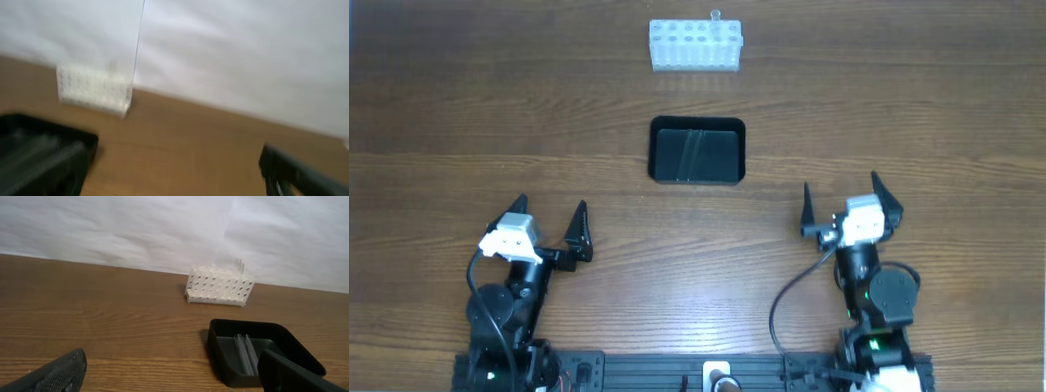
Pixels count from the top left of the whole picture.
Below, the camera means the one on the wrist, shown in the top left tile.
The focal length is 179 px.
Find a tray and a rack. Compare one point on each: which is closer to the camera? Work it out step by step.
Tray: at (54, 129), depth ≈ 33.0 cm
Rack: at (94, 89), depth ≈ 45.1 cm
Depths: 33.0 < 45.1
Answer: tray
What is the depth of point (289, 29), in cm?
49.8
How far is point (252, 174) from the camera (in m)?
0.379
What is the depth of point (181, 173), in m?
0.343
